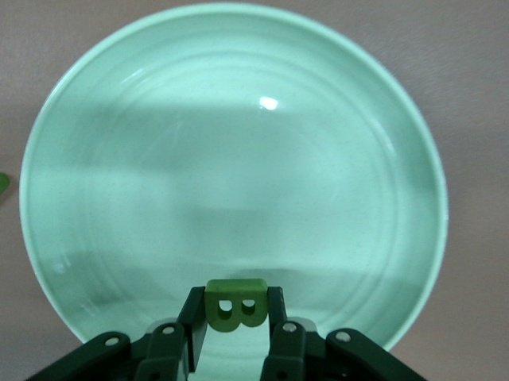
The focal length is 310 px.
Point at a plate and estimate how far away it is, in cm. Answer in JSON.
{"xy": [239, 159], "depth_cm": 15.5}
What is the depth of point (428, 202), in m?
0.14
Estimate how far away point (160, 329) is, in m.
0.12
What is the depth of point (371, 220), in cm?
15.6
